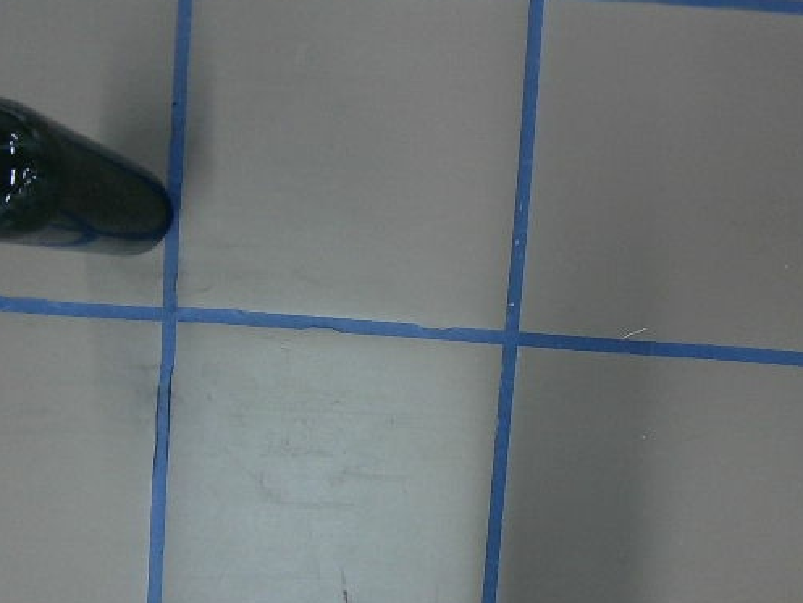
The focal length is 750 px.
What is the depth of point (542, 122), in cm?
51.3
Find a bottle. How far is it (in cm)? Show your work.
Location: (7, 177)
Edge pixels: (37, 245), (50, 120)
Size in pixels = sqrt((50 - 37)^2 + (245 - 120)^2) = 126 px
True size ≈ 6.4 cm
Distance from the camera = focal length * true size / size in pixels = 750 * 6.4 / 126 = 38.1 cm
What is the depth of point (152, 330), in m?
0.527
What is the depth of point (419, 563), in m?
0.534
